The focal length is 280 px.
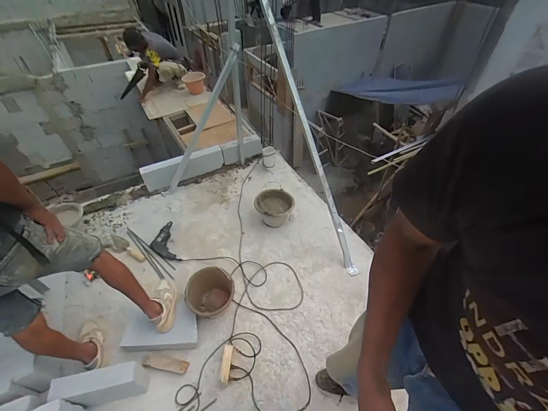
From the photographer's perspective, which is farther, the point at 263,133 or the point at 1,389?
the point at 263,133

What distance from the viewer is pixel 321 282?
1.530 metres

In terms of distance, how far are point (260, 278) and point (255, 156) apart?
1006 millimetres

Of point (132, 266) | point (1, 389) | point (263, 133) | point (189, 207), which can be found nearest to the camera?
point (1, 389)

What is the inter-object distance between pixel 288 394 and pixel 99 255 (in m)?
0.950

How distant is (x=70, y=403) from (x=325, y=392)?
96.9 centimetres

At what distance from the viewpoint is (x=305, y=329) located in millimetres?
1363

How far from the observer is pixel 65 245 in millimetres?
888

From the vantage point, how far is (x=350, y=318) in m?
1.400

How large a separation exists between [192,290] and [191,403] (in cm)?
45.3

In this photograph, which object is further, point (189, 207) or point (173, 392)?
point (189, 207)

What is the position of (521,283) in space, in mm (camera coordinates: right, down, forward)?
(174, 54, 195)

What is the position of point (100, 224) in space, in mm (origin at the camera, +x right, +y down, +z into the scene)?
(-1107, 119, 1779)

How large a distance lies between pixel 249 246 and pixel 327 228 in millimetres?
500

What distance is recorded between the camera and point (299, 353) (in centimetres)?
128.7

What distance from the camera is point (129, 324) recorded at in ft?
4.011

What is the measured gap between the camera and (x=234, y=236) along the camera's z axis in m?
1.727

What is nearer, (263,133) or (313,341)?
(313,341)

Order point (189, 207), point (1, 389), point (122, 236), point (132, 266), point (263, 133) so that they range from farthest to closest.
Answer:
point (263, 133), point (189, 207), point (122, 236), point (132, 266), point (1, 389)

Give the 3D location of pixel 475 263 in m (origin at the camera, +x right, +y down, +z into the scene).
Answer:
(0.166, 0.048, 0.229)

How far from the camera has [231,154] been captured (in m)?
2.089

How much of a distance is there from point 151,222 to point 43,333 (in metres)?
0.932

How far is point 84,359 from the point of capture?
45.28 inches
